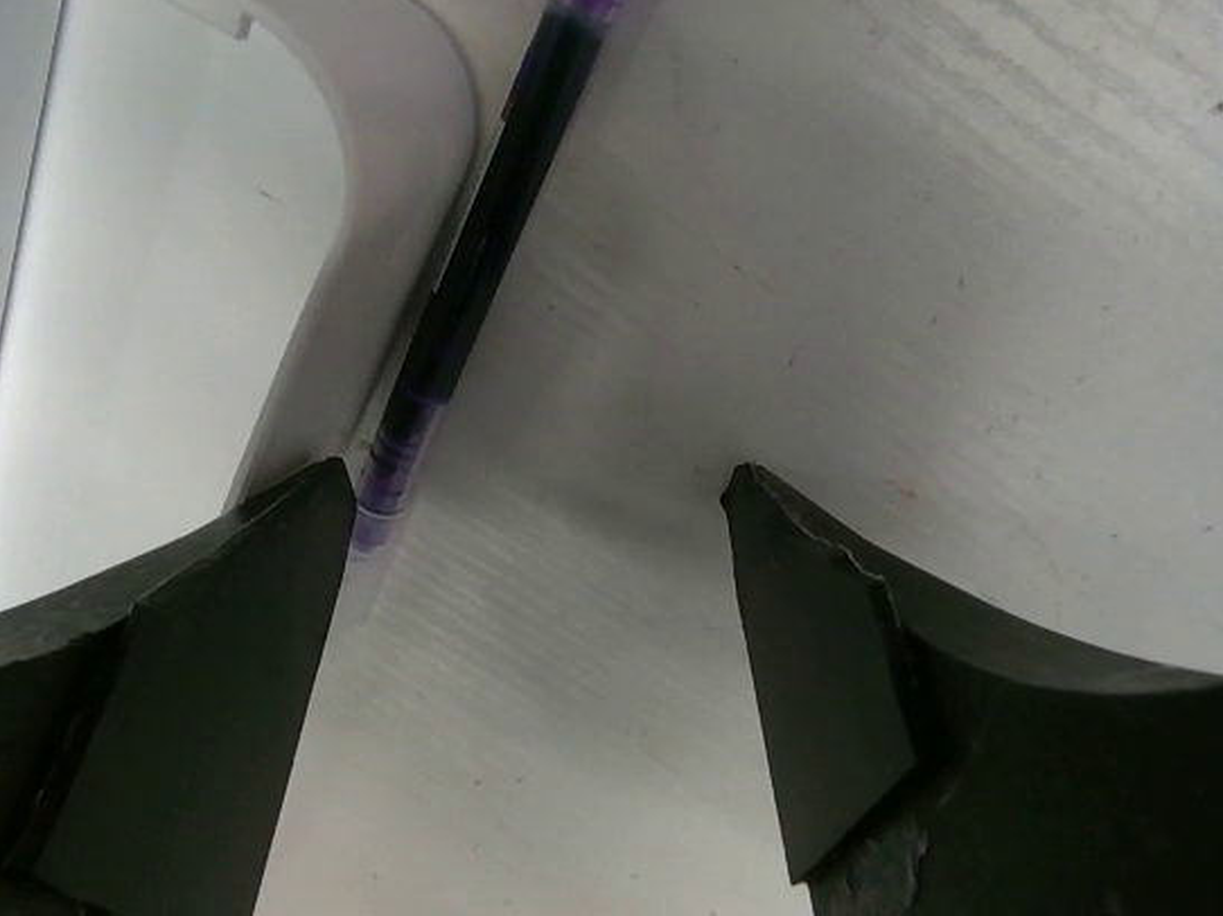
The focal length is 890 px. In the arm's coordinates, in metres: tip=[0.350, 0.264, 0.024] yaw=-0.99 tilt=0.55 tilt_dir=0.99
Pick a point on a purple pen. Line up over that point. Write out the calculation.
Purple pen: pixel (486, 219)
Spot straight below the gripper: (551, 465)
Offset right in the picture ≈ -0.008 m
Offset up in the picture ≈ 0.044 m
Picture right, in the arm's axes = (cos(yaw), sin(yaw)) = (cos(-0.99), sin(-0.99)) = (0.549, -0.836)
Picture up, in the arm's axes = (-sin(yaw), cos(yaw)) = (0.836, 0.549)
Move = offset right × picture right + offset up × picture up = -0.008 × (0.549, -0.836) + 0.044 × (0.836, 0.549) = (0.032, 0.031) m
New position = tip + move = (0.350, 0.264) + (0.032, 0.031) = (0.382, 0.295) m
Length of the move = √(0.032² + 0.031²) = 0.045 m
Lined up before the move (within 0.02 m)? 0.045 ≥ 0.02, so no
